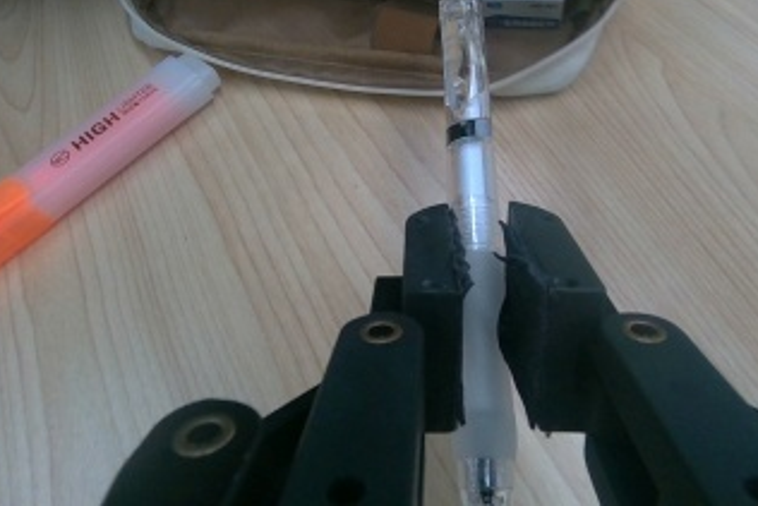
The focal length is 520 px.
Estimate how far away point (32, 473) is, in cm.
14.5
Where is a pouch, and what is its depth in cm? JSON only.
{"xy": [301, 8], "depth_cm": 22.9}
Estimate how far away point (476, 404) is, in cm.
8.6
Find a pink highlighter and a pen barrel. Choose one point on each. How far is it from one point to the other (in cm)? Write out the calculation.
Pink highlighter: pixel (8, 214), depth ≈ 17.7 cm
Pen barrel: pixel (99, 147), depth ≈ 19.0 cm
Difference in the image plane ≈ 3.4 cm
Depth difference = 19.0 - 17.7 = 1.3 cm
Total distance = √(difference in the image plane² + depth difference²) = √(3.4² + 1.3²) = 3.6 cm
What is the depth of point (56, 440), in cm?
14.9
